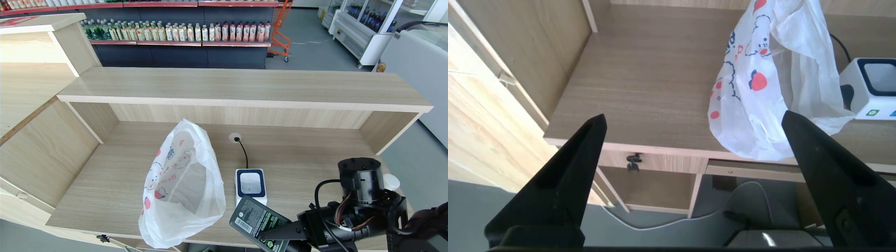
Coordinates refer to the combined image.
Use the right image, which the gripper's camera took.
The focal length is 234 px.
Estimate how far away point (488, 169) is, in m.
0.790
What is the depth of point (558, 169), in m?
0.087
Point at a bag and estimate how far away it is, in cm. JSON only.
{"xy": [763, 77], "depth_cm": 33.6}
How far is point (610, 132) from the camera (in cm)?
44.6
